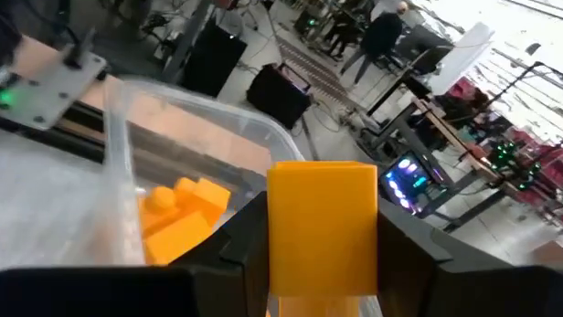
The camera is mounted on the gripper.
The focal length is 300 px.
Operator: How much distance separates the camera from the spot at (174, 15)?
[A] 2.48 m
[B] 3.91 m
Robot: A
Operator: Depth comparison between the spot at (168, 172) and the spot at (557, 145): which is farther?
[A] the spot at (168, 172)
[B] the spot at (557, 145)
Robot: B
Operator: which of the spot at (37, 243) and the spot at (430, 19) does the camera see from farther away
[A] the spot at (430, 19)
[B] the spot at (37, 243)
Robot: A
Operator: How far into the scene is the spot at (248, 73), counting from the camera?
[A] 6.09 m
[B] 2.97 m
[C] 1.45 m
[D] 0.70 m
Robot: B
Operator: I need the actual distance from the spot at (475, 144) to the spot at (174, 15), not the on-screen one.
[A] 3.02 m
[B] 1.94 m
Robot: A
